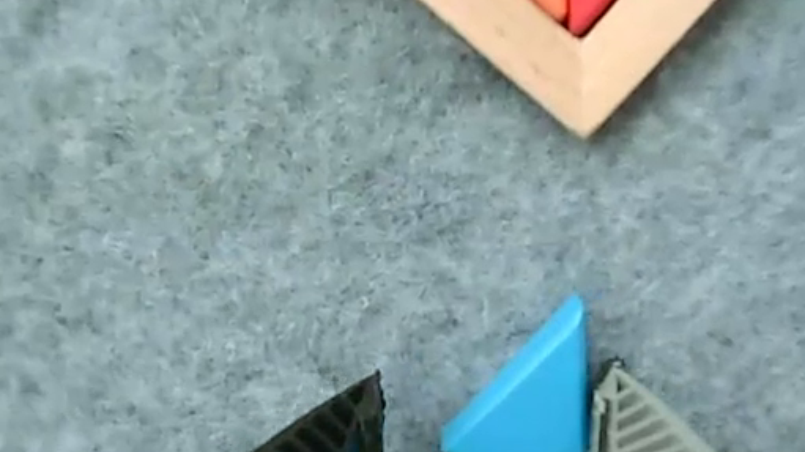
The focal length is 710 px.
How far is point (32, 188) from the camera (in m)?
0.118
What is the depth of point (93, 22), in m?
0.109
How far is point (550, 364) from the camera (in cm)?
11.5
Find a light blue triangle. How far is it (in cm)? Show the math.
Location: (528, 426)
Opposite edges: (447, 424), (588, 422)
Apparent size = √((588 - 447)² + (424 - 422)²) = 141 px
True size ≈ 2.4 cm
Distance from the camera = focal length × true size / apparent size = 710 × 2.4 / 141 = 12.1 cm
